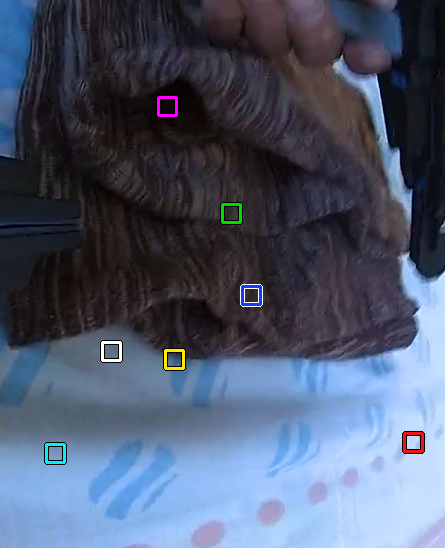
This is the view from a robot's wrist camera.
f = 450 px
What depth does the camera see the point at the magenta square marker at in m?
0.154 m from the camera.
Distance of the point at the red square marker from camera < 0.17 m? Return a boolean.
False
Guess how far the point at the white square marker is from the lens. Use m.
Roughly 0.142 m.
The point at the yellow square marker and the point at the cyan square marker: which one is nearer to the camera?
Looks like the point at the cyan square marker.
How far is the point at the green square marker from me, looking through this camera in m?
It's 0.173 m away.
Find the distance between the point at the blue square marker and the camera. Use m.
Around 0.172 m.
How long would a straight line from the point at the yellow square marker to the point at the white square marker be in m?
The distance is about 0.026 m.
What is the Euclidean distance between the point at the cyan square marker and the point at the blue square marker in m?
That's roughly 0.093 m.
